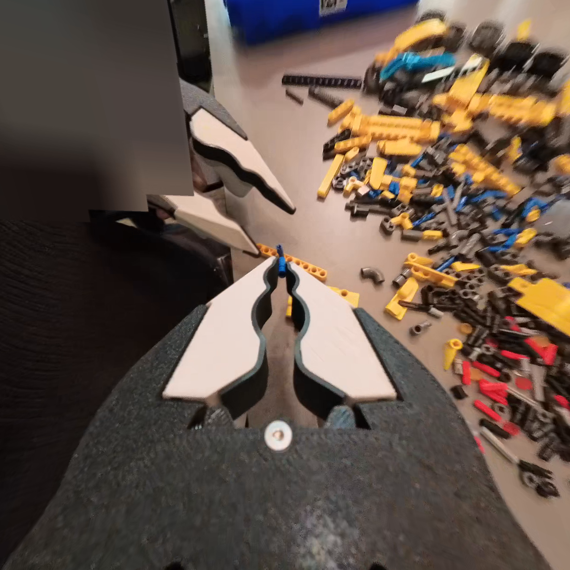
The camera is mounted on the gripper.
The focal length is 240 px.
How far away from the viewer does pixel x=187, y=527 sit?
0.040m, roughly.
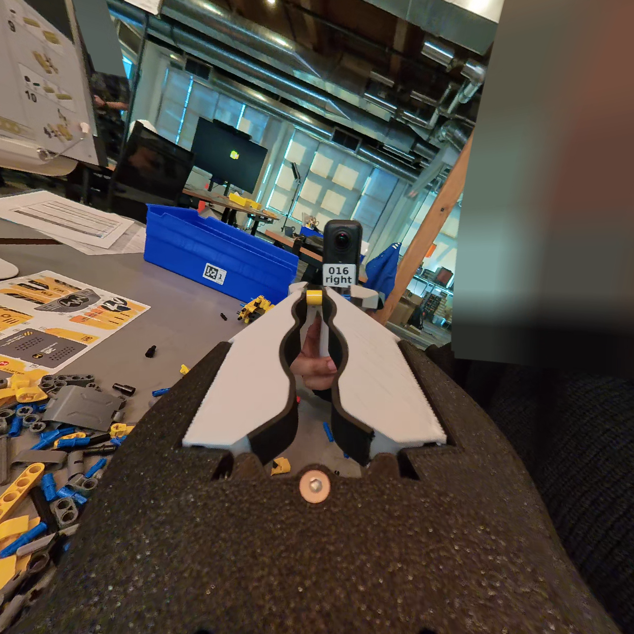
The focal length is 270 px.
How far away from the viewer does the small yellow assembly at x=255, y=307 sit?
0.449m, roughly.
